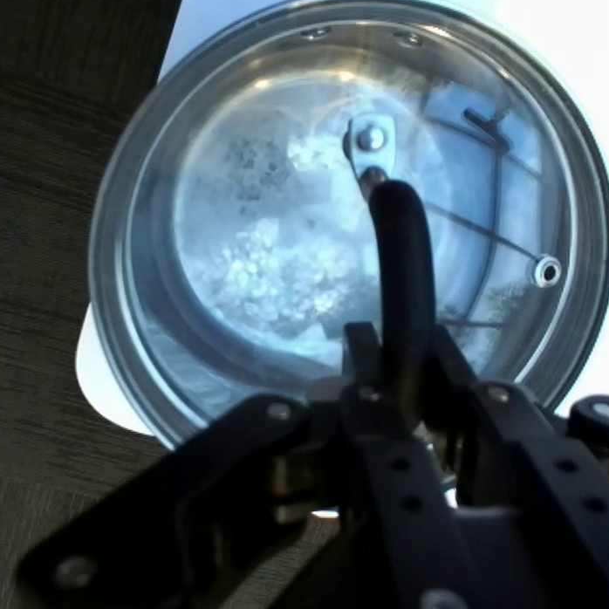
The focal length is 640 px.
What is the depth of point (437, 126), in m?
0.218
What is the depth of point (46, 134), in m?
0.863
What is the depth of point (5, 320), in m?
0.925
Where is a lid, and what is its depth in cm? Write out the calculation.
Pixel: (433, 95)
Edges: (91, 236), (605, 180)
Apparent span = √((605 - 91)² + (236 - 180)²) = 517 px
True span ≈ 16.9 cm
Distance from the camera = focal length · true span / apparent span = 640 · 16.9 / 517 = 20.9 cm
